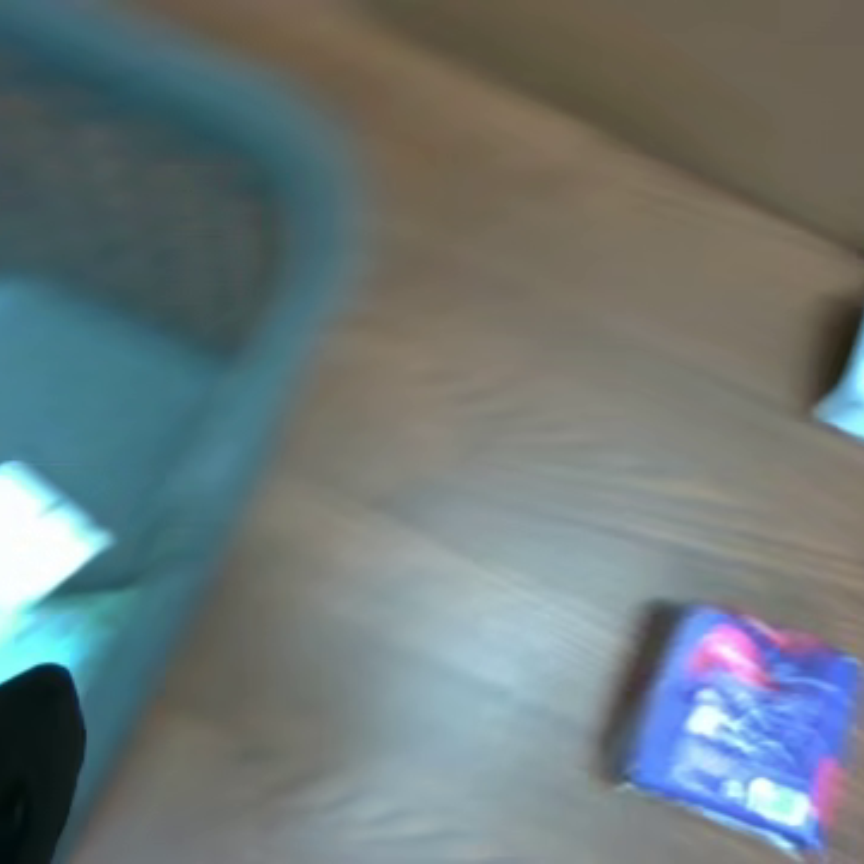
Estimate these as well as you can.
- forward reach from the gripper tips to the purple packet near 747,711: 28.7 cm
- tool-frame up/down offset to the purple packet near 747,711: Down by 29.5 cm
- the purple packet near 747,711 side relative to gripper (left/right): Right
